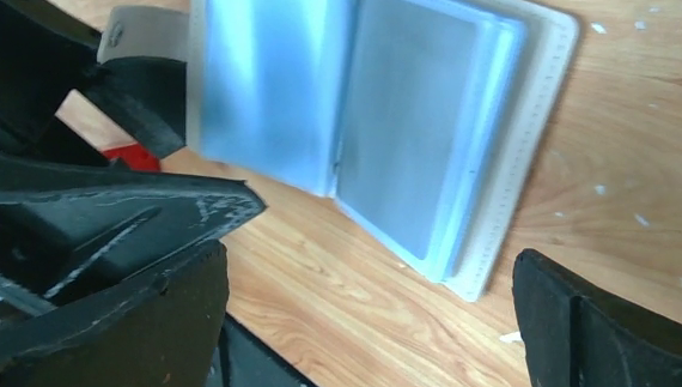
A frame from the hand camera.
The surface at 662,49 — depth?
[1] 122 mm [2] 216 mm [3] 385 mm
[1]
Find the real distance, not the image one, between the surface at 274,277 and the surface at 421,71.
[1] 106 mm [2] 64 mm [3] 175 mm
[3]
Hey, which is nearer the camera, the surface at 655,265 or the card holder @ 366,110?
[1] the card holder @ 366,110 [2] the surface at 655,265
[2]
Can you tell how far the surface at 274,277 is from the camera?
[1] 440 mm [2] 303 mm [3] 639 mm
[2]
